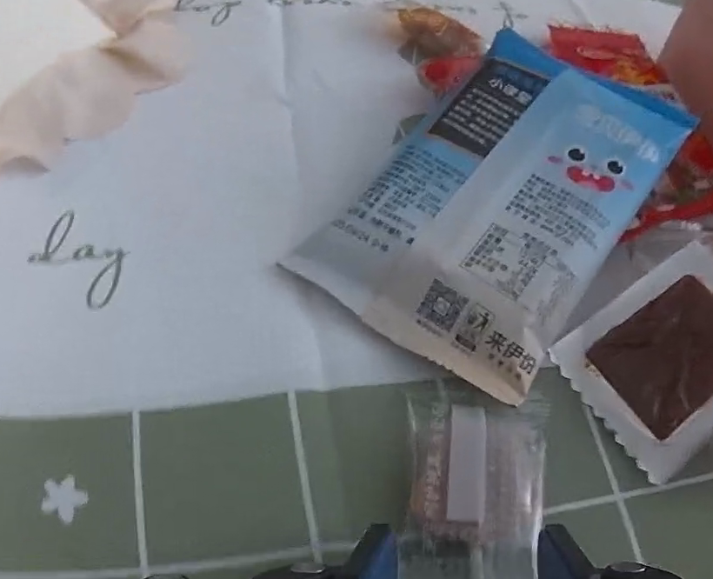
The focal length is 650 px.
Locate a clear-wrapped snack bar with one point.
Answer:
[473,482]

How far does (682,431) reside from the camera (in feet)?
0.606

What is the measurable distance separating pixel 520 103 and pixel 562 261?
0.225 ft

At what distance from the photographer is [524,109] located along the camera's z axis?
9.32 inches

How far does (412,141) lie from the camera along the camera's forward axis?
232 millimetres

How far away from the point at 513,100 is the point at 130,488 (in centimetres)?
19.0

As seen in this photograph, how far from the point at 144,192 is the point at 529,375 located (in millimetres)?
158

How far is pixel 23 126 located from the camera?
239mm

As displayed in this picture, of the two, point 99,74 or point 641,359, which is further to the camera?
point 99,74

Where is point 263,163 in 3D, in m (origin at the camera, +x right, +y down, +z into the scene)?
(-0.038, -0.051, 0.257)

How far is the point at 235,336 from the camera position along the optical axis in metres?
0.207

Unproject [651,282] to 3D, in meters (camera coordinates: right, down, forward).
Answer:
(0.099, -0.004, 0.205)

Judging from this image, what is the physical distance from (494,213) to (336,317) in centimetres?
6.4

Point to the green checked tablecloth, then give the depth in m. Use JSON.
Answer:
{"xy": [113, 504], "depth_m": 0.169}

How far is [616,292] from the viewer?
9.24 inches

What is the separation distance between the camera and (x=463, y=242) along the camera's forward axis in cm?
21.3

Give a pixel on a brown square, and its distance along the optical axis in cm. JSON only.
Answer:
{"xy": [676, 351], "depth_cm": 19.4}

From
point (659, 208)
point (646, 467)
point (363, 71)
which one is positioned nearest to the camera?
point (646, 467)

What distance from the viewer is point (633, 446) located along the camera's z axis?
193 millimetres

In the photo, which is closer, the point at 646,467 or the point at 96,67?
the point at 646,467
